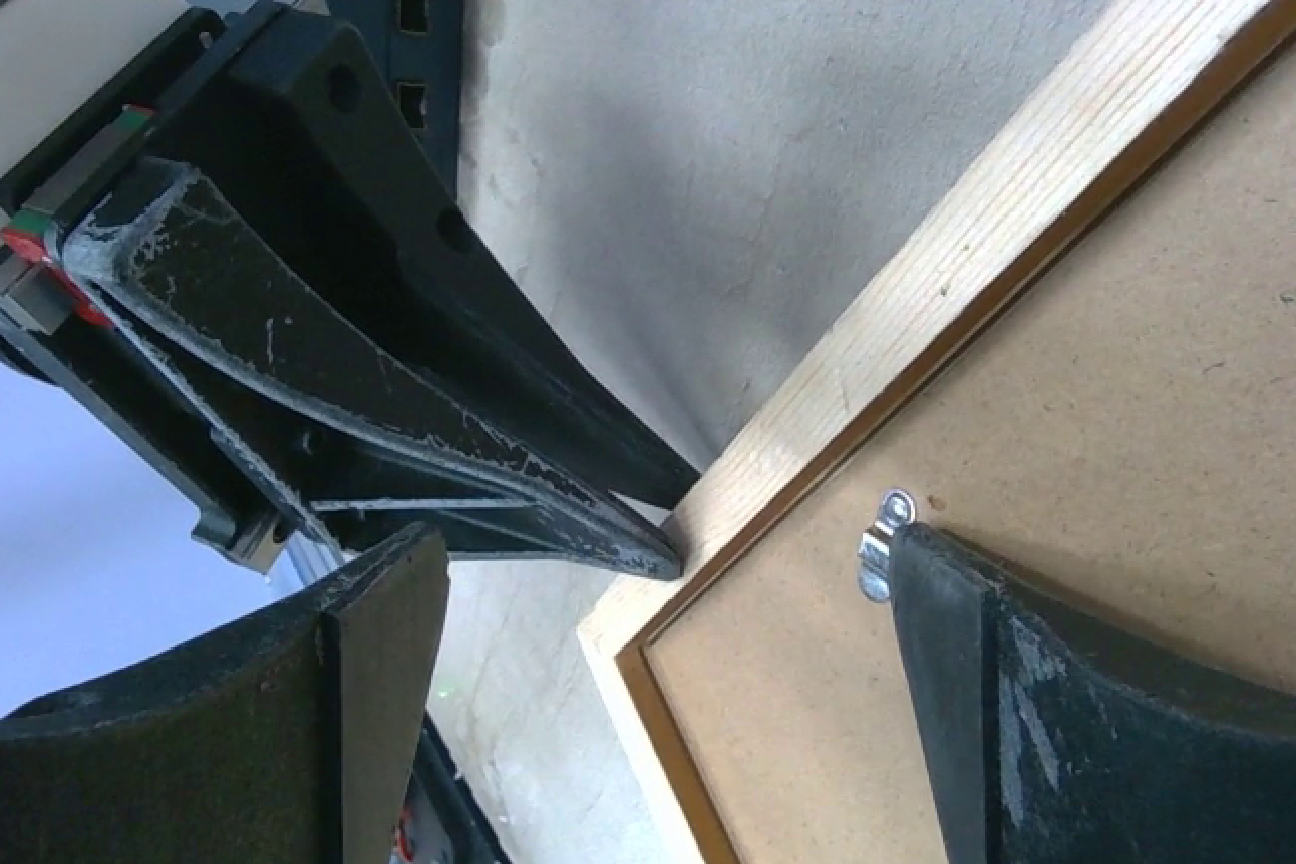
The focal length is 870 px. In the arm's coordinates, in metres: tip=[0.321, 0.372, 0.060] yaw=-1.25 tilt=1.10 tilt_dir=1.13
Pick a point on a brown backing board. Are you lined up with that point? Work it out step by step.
Brown backing board: at (1214, 436)
Going straight down, the gripper lands at: (815, 506)
Error right in the image: about 0.068 m
Error up in the image: about 0.026 m
Image right, in the arm's axes = (cos(yaw), sin(yaw)) = (cos(-1.25), sin(-1.25)) = (0.315, -0.949)
Image up, in the arm's axes = (-sin(yaw), cos(yaw)) = (0.949, 0.315)
Move = error right * image right + error up * image up = 0.068 * (0.315, -0.949) + 0.026 * (0.949, 0.315) = (0.046, -0.056) m
New position = tip + move = (0.321, 0.372) + (0.046, -0.056) = (0.367, 0.316) m
Length of the move = sqrt(0.046^2 + (-0.056)^2) = 0.072 m
Lined up (within 0.02 m)? 0.072 >= 0.02, so no
